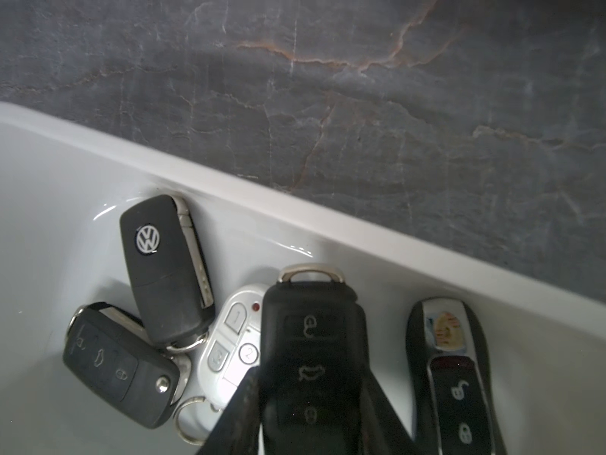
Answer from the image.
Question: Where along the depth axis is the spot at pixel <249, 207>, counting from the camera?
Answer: 6.3 centimetres

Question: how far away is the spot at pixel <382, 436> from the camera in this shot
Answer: 6.2 centimetres

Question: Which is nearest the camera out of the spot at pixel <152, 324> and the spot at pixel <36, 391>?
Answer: The spot at pixel <152, 324>

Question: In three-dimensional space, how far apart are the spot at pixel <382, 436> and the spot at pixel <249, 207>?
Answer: 6.2 centimetres

